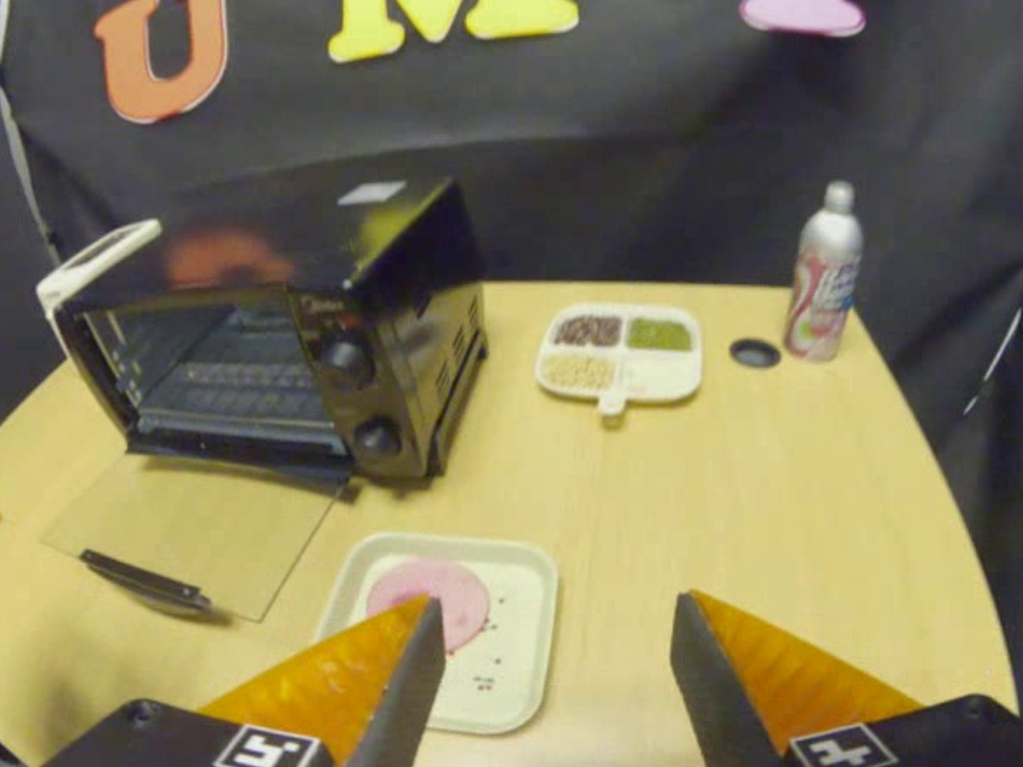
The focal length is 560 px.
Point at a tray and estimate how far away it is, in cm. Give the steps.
Pixel: (650, 370)
Edges: (537, 359), (701, 359)
Size in the image = 701 - 537 = 164 px
Real size: about 15.8 cm
Distance = focal length * real size / size in the image = 560 * 15.8 / 164 = 54.0 cm
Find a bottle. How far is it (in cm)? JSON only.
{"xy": [828, 257], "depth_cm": 44.5}
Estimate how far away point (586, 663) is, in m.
0.292
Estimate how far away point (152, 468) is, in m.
0.454
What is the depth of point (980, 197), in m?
0.561
